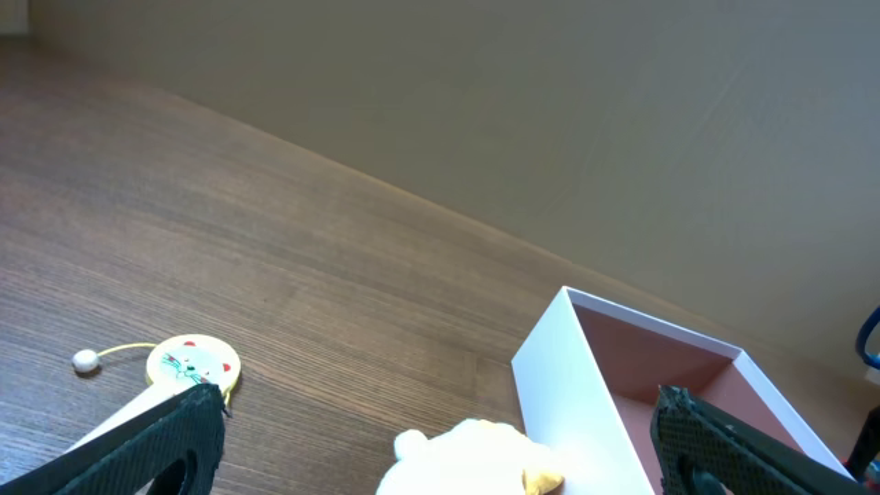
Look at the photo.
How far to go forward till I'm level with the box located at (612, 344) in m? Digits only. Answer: 0.240
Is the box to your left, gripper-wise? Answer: No
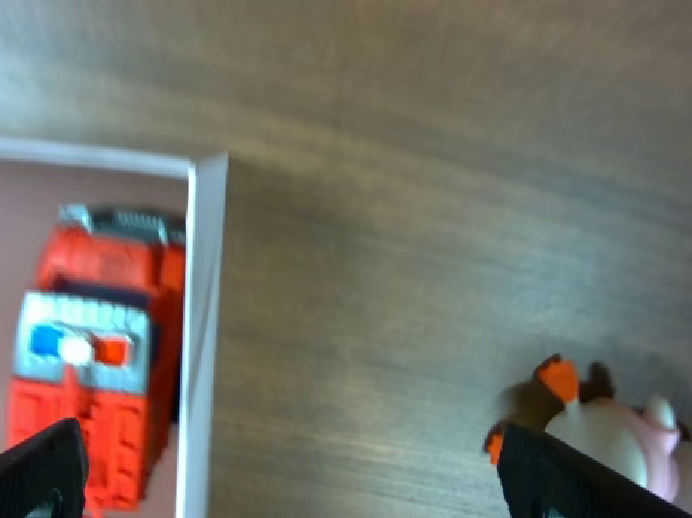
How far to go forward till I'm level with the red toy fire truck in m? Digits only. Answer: 0.051
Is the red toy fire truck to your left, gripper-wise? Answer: Yes
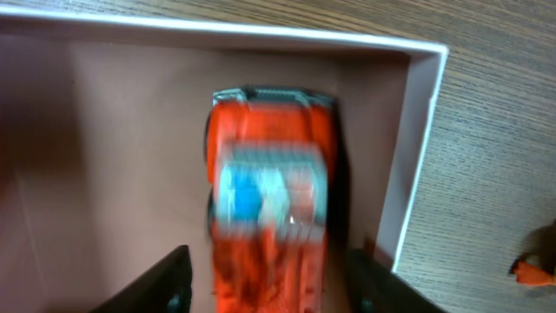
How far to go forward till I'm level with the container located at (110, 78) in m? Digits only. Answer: 0.084
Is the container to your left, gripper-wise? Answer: Yes
